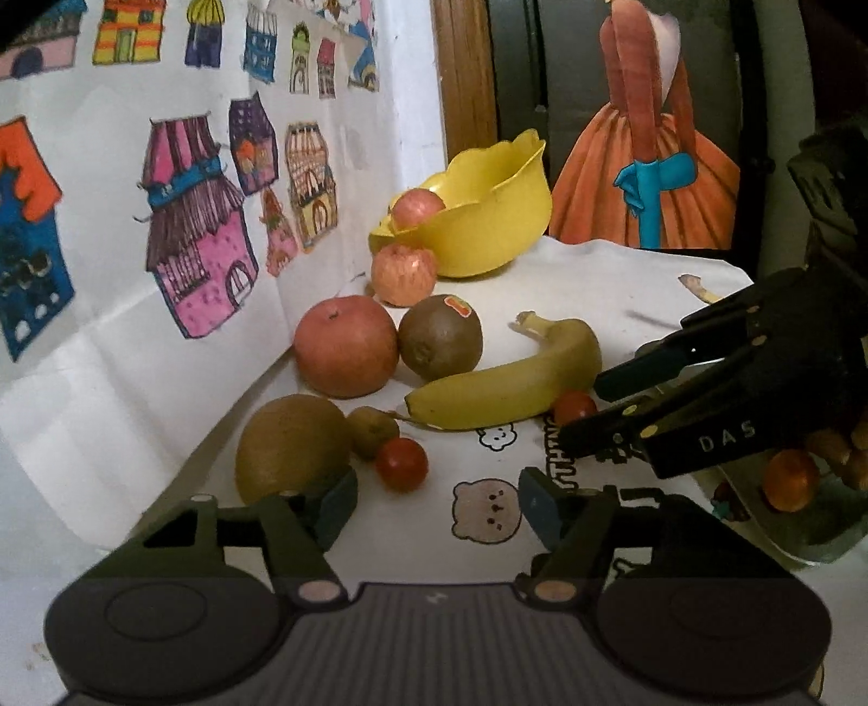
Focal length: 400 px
Can you estimate how wide the cherry tomato at <402, 461> actually is (cm)?

2.4 cm

